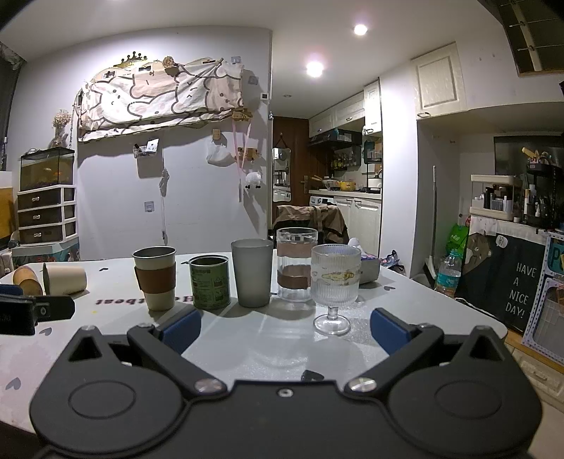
The true width of the grey tumbler at (251, 254) is 64mm.
The maximum extent of the grey tumbler at (251, 254) is roughly 124mm.
From where the picture was taken, the small white cup at (151, 258) is about 393mm away.
The distance between the lens and the grey tumbler at (251, 254) is 430mm.
